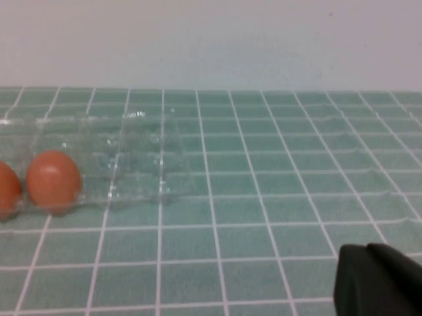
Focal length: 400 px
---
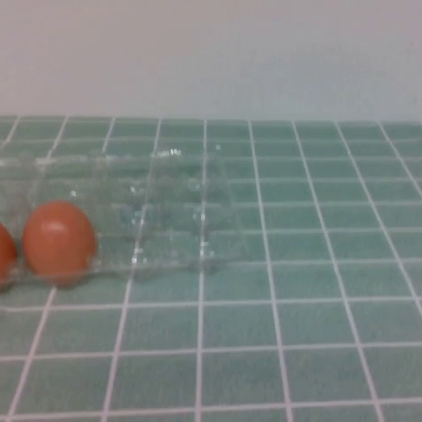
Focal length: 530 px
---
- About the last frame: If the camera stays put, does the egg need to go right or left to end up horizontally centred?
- right
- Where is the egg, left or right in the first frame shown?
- left
